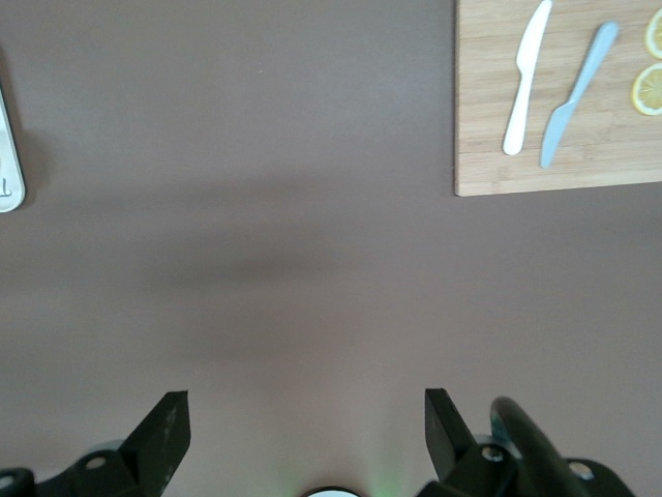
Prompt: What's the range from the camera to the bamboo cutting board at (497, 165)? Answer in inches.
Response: 20.0 inches.

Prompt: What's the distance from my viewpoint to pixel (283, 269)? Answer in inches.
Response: 21.9 inches.

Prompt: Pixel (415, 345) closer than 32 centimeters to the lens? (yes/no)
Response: No.

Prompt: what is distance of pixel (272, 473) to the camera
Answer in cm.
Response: 65.7 centimeters.

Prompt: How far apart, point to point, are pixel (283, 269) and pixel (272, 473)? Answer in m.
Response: 0.358 meters.

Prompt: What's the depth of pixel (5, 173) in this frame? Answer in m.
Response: 0.508 meters.

